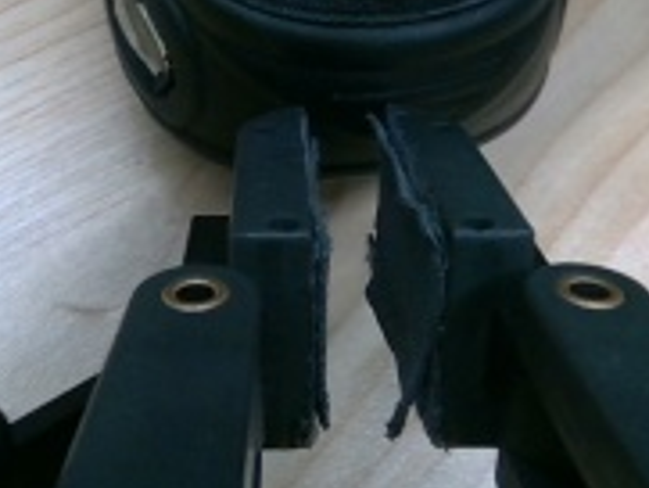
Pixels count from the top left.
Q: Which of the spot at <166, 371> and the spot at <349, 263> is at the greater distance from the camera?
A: The spot at <349, 263>.
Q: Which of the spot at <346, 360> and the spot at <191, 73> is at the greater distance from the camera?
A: The spot at <346, 360>.
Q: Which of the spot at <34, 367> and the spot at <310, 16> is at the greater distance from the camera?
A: The spot at <34, 367>.
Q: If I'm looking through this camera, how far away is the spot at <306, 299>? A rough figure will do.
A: 8 cm.
